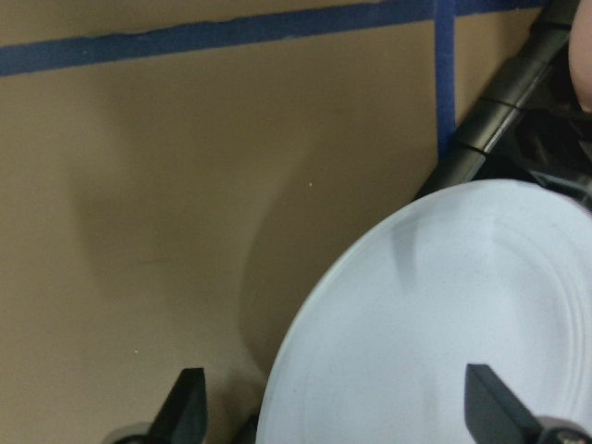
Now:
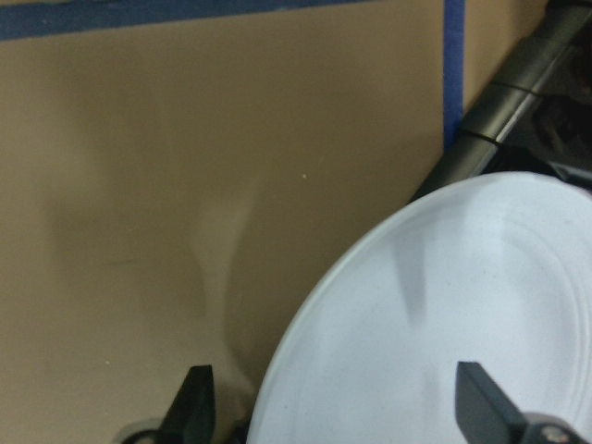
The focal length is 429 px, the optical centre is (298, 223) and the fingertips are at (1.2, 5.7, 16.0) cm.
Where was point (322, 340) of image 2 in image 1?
[325, 333]
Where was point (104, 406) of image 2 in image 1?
[133, 391]
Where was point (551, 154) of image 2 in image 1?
[532, 164]
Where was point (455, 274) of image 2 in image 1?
[450, 273]
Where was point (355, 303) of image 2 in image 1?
[358, 299]
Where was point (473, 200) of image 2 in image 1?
[464, 204]
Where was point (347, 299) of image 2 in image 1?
[350, 295]
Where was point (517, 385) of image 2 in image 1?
[513, 380]
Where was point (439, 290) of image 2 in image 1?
[435, 289]
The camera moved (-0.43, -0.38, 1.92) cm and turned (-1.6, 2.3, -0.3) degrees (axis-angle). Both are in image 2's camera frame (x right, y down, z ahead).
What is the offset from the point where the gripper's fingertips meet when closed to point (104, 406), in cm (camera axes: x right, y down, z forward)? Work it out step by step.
In image 1: (133, 391)
Lens distortion: small
Corrected for the turn = (133, 391) rotated by (1.6, -2.3, 0.3) degrees = (114, 379)
Parallax in y = 379 - 406 = -27 px
Pixels from centre = 379 - 223 = 156 px
Depth = (focal length * move down - pixels from centre * move ahead) / parallax = (429 * (-0.38) - 156 * 1.92) / (-27) = (-163.02 - 299.52) / (-27) = -462.54 / (-27) = 17.1 cm
Right of the camera = (x - centre x) * depth / focal length = (104 - 298) * 17.1 / 429 = -7.7 cm
Down from the camera = (y - centre y) * depth / focal length = (406 - 223) * 17.1 / 429 = 7.3 cm
From the fingertips = (right, down, depth) - fingertips = (-7.7, 7.3, 17.1) - (1.2, 5.7, 16.0) = (-8.9, 1.6, 1.1) cm
Between the fingers? no
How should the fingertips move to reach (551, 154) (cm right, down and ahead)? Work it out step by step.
In image 1: (532, 164)
Lens distortion: small
Corrected for the turn = (532, 164) rotated by (1.6, -2.3, 0.3) degrees = (511, 154)
Parallax in x = 511 - 551 = -40 px
Pixels from centre = 511 - 298 = 213 px
Depth = (focal length * move right - pixels from centre * move ahead) / parallax = (429 * (-0.43) - 213 * 1.92) / (-40) = (-184.47 - 408.96) / (-40) = -593.43 / (-40) = 14.8 cm
Right of the camera = (x - centre x) * depth / focal length = (551 - 298) * 14.8 / 429 = 8.7 cm
Down from the camera = (y - centre y) * depth / focal length = (154 - 223) * 14.8 / 429 = -2.4 cm
From the fingertips = (right, down, depth) - fingertips = (8.7, -2.4, 14.8) - (1.2, 5.7, 16.0) = (7.5, -8.1, -1.2) cm
Between the fingers? no
